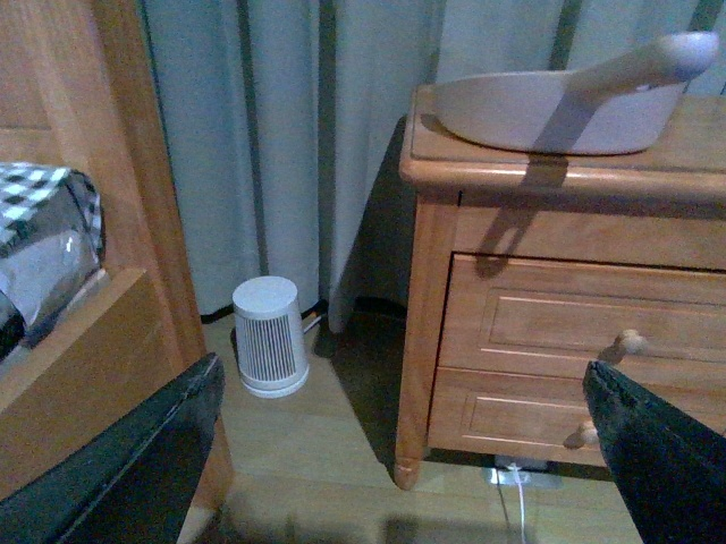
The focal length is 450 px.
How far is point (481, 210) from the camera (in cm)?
41.3
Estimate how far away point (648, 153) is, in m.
0.414
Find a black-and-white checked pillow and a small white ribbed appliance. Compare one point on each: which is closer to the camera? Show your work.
Black-and-white checked pillow: at (25, 194), depth ≈ 33.4 cm
Small white ribbed appliance: at (270, 338), depth ≈ 78.1 cm
Depths: 33.4 < 78.1
Answer: black-and-white checked pillow
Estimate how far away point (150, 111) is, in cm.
39.7
